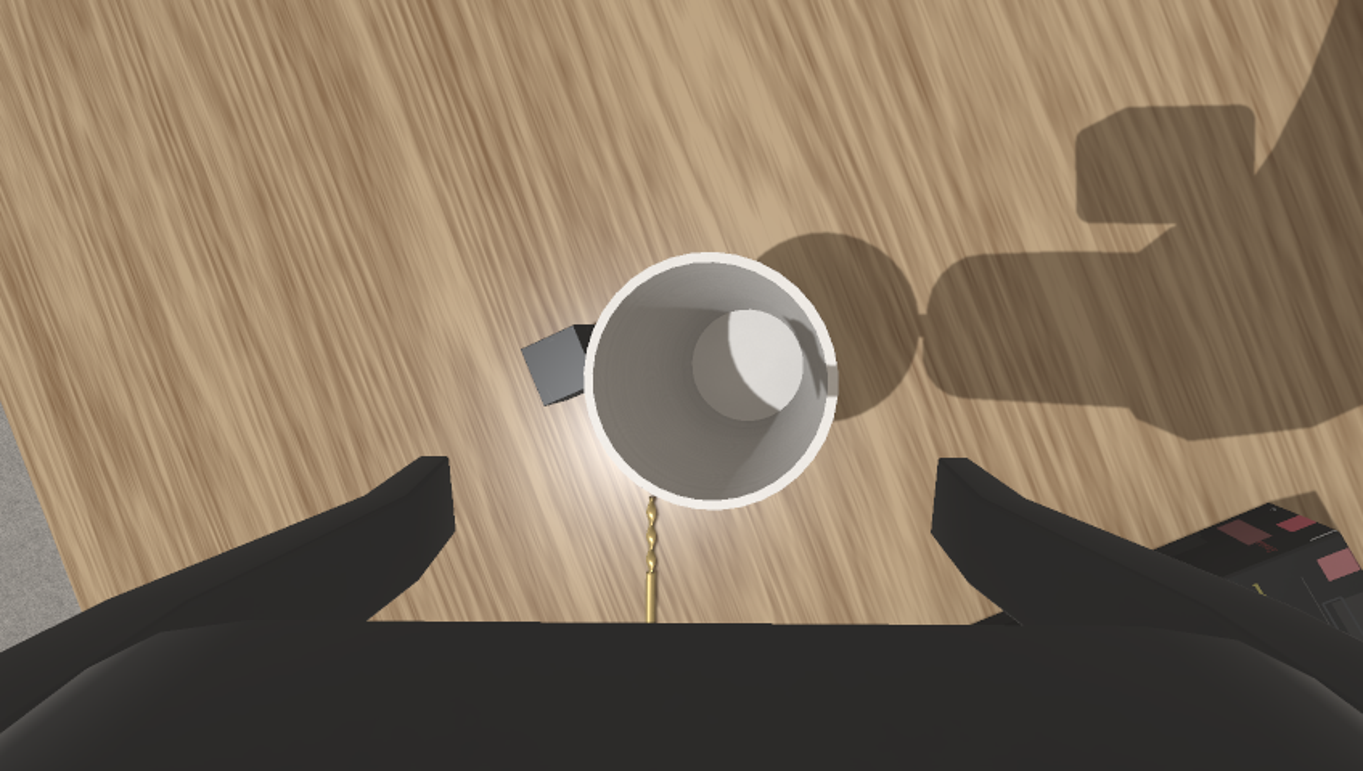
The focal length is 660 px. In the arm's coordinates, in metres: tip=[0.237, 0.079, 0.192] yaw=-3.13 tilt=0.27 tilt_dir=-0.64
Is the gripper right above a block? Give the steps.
Block: at (560, 363)
Where the gripper would land: (777, 397)
Offset right in the image ≈ -0.092 m
Offset up in the image ≈ 0.015 m
Image right, in the arm's axes = (cos(yaw), sin(yaw)) = (cos(-3.13), sin(-3.13)) = (-1.000, -0.012)
Image up, in the arm's axes = (-sin(yaw), cos(yaw)) = (0.012, -1.000)
Move = offset right × image right + offset up × image up = -0.092 × (-1.000, -0.012) + 0.015 × (0.012, -1.000) = (0.092, -0.014) m
New position = tip + move = (0.237, 0.079) + (0.092, -0.014) = (0.329, 0.065) m
Distance to move = √(0.092² + (-0.014)²) = 0.093 m
Lined up (within 0.02 m)? 0.093 ≥ 0.02, so no
